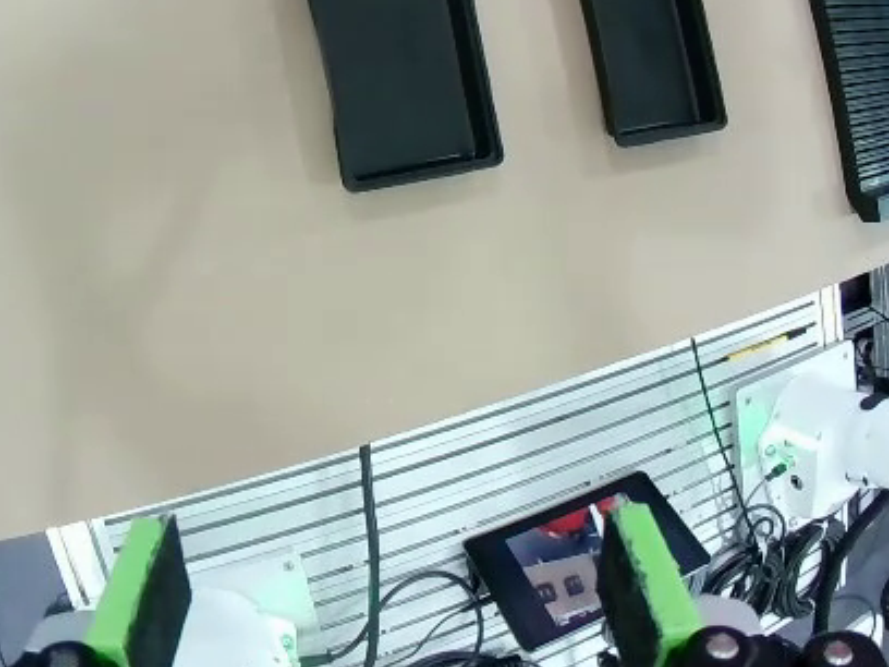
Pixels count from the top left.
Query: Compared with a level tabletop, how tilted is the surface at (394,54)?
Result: 1 degree.
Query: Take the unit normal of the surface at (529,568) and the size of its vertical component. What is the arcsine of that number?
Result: 33 degrees.
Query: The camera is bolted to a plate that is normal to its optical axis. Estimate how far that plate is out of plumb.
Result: 66 degrees.
